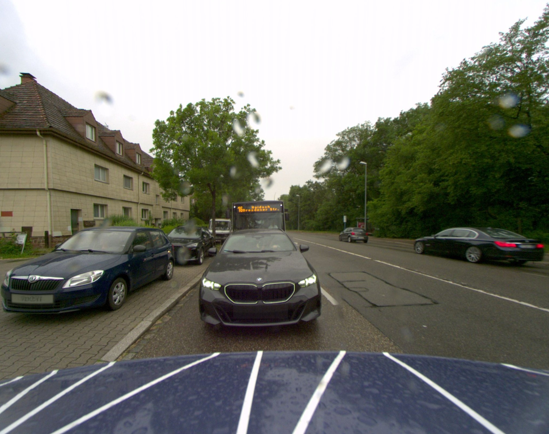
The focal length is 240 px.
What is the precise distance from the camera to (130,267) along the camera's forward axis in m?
4.53

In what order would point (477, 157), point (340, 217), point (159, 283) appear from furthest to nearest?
1. point (340, 217)
2. point (477, 157)
3. point (159, 283)

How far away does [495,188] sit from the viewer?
743 inches

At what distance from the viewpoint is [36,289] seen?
10.7ft

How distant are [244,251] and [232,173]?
306 inches

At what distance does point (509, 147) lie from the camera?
1580 cm

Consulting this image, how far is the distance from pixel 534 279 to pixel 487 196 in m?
13.0

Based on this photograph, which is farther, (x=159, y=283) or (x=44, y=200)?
(x=44, y=200)

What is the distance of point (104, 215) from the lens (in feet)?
56.5

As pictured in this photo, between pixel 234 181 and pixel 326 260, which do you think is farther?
pixel 234 181

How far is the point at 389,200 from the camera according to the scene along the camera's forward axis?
112 ft

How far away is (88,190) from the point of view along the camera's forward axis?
1507 cm

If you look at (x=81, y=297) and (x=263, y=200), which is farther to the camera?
(x=263, y=200)

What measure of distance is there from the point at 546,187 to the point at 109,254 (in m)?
22.6

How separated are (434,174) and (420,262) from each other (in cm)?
1539

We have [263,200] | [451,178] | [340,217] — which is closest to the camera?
[451,178]

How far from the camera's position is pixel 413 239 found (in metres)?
28.2

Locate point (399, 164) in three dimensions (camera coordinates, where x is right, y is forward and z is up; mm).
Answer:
(13854, 28621, 5829)

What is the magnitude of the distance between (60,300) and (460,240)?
13643 mm

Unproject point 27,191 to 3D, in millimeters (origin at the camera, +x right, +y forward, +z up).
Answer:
(-12971, 12155, 1355)

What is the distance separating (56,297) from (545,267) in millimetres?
12780

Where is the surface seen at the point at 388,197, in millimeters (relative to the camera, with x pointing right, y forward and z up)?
(15762, 35295, 2668)

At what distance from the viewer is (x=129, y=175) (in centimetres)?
2036
